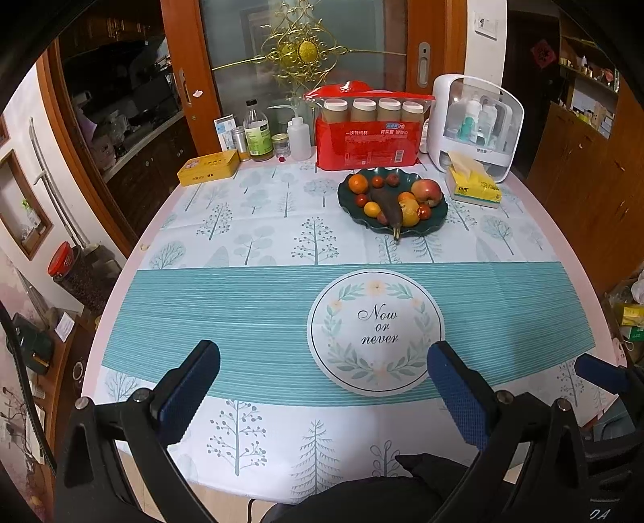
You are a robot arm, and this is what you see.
> How far off is the surface at (445, 449) from whoever took this picture?
224 mm.
> How far off is the surface at (157, 334) from whoever took this picture?
350 mm.
> How far off is the surface at (248, 210) from whoever took this picture?
536 mm.
> How far off is the surface at (415, 117) from whoever took this picture?
500 mm.
> How far off is the surface at (182, 182) from whoever took this picture?
645 mm.
> How far off is the surface at (242, 202) from whoever took this picture?
559 mm.
